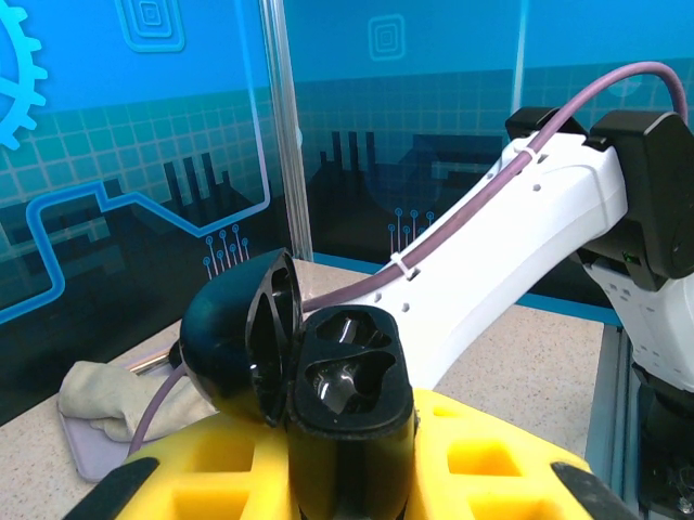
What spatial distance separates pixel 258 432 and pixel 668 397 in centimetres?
51.9

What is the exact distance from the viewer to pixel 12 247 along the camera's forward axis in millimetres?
578

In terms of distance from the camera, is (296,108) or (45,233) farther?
(296,108)

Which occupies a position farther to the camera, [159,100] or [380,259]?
[380,259]

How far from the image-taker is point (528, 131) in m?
0.255

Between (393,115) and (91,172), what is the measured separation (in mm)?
547

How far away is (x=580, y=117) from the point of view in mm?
638

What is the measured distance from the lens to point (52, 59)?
0.584 metres

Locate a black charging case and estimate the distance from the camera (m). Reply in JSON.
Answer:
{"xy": [347, 367], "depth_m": 0.075}

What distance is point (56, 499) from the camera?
1.570ft

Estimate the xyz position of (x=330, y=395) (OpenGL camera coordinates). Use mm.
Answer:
(-3, -23, -71)

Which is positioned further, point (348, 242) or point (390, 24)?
point (348, 242)

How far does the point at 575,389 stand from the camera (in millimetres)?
574

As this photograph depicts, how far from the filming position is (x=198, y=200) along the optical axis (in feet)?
2.717

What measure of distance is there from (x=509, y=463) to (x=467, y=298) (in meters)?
0.152

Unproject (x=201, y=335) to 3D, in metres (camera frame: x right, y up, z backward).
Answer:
(-0.022, -0.011, -0.063)

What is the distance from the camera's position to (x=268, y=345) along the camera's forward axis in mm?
73

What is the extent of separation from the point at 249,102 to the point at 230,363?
0.924 metres
